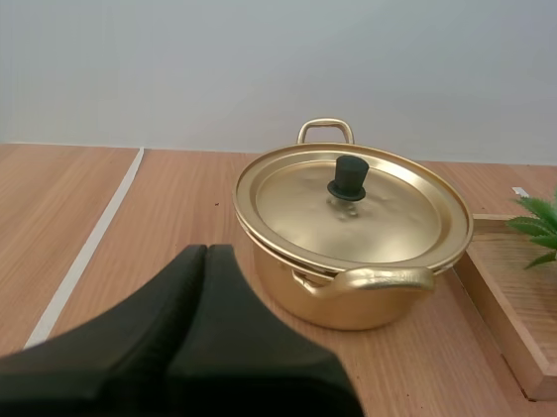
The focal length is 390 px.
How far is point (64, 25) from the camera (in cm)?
42.8
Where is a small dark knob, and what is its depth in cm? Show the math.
Position in the image: (351, 168)
Endpoints: (344, 199), (355, 156)
Size in the image = sqrt((355 - 344)^2 + (199 - 156)^2) = 44 px
Real size: about 3.4 cm
Depth = focal length * real size / size in the image = 390 * 3.4 / 44 = 30.1 cm
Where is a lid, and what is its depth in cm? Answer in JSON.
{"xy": [336, 206], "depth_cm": 27.3}
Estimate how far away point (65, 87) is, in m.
0.467
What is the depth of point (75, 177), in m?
0.439
